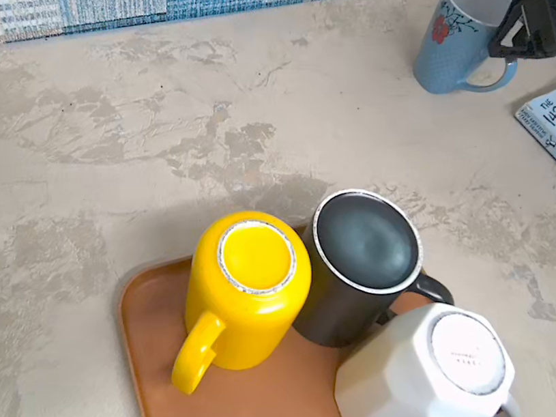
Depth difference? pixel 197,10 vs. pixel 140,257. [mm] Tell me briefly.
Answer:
Pixel 197,10 is farther by 222 millimetres.
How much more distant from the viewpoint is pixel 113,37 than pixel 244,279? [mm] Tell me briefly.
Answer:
237 millimetres.
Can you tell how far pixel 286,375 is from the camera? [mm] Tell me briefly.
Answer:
Roughly 361 millimetres from the viewpoint.
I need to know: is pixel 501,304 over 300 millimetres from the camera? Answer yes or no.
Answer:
yes
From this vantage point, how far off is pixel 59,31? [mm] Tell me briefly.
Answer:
Roughly 531 millimetres.
